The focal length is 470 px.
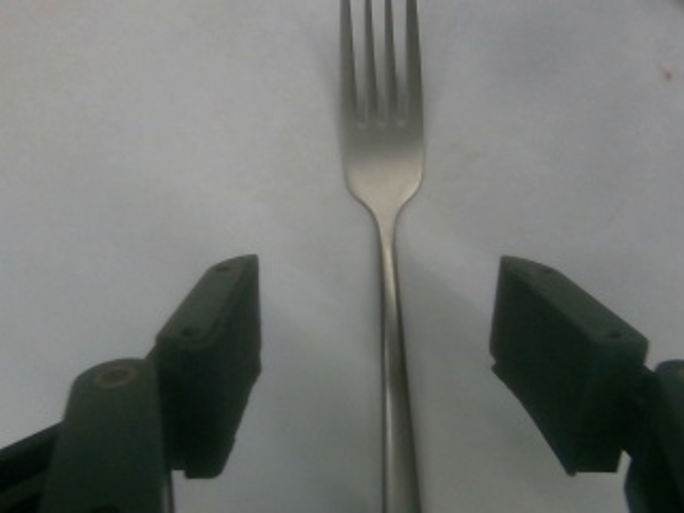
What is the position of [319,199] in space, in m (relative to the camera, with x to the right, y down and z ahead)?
(-0.007, -0.017, 0.140)

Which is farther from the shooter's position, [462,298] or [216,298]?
[462,298]

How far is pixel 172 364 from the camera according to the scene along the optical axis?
0.068 meters

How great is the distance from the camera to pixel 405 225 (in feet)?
0.456

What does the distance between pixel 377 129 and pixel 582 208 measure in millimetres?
64

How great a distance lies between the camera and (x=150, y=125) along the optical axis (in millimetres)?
143

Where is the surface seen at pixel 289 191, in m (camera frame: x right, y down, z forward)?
(-0.016, -0.020, 0.141)

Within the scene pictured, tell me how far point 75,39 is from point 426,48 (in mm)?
110

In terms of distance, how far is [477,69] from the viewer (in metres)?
0.137

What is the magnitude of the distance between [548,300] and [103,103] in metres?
0.139

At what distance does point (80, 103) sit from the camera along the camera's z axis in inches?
5.69

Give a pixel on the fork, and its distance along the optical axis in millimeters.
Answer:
(381,161), 138 millimeters

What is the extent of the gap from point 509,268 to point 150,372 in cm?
6.9

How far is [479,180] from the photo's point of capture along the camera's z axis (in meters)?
0.137

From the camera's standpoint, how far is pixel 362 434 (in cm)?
14.0

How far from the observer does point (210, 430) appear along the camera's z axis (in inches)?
2.80

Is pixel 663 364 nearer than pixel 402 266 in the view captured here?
Yes
